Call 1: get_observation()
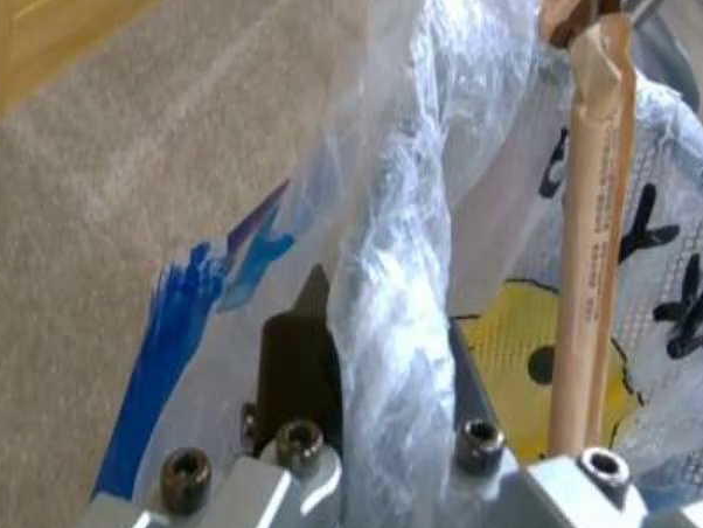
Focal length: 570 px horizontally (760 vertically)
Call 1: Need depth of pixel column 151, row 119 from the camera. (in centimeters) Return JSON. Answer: {"result_cm": 62.8}
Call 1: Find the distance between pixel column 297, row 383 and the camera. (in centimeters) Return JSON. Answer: {"result_cm": 11.1}
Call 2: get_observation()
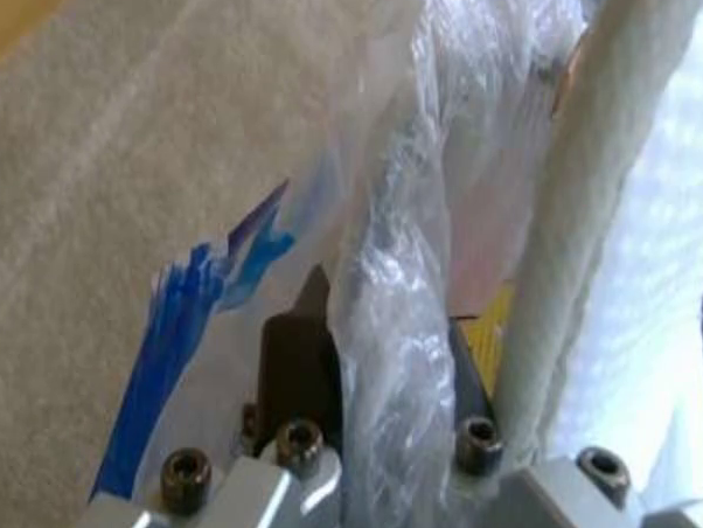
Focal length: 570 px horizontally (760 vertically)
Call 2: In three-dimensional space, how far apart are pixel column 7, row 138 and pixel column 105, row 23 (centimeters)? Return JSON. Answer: {"result_cm": 16.5}
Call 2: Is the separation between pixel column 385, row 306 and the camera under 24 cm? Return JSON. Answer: {"result": true}
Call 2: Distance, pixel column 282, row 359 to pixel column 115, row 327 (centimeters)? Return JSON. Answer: {"result_cm": 41.0}
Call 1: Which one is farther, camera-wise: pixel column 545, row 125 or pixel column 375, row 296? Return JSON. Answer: {"result": "pixel column 545, row 125"}
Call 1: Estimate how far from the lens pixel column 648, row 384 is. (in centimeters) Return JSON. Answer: {"result_cm": 22.8}
